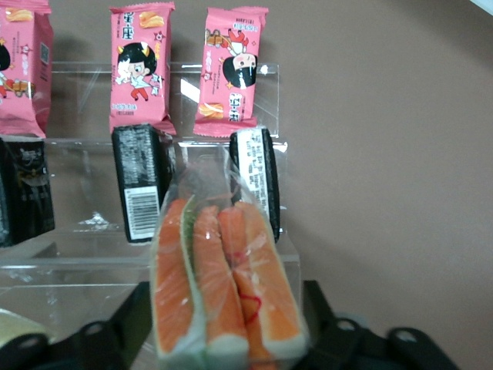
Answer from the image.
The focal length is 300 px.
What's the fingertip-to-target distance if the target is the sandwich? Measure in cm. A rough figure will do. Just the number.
6
